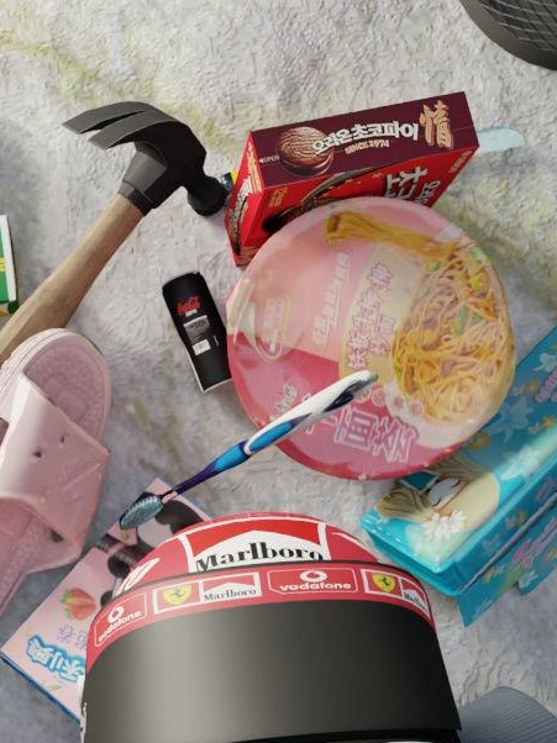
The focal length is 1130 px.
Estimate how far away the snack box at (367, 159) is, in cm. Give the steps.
Edges: (224, 215), (477, 133)
Physical size ≈ 17.2 cm
Size in pixels = sqrt((477 - 224)^2 + (215 - 133)^2) = 266 px
Depth = focal length * physical size / size in pixels = 1130 * 17.2 / 266 = 73.1 cm
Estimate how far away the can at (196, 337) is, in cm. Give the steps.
Edges: (178, 275), (223, 383)
Physical size ≈ 8.0 cm
Size in pixels = sqrt((223 - 178)^2 + (383 - 275)^2) = 117 px
Depth = focal length * physical size / size in pixels = 1130 * 8.0 / 117 = 77.3 cm
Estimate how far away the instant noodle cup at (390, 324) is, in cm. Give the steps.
Edges: (226, 338), (512, 338)
Physical size ≈ 18.9 cm
Size in pixels = 512 - 226 = 286 px
Depth = focal length * physical size / size in pixels = 1130 * 18.9 / 286 = 74.7 cm
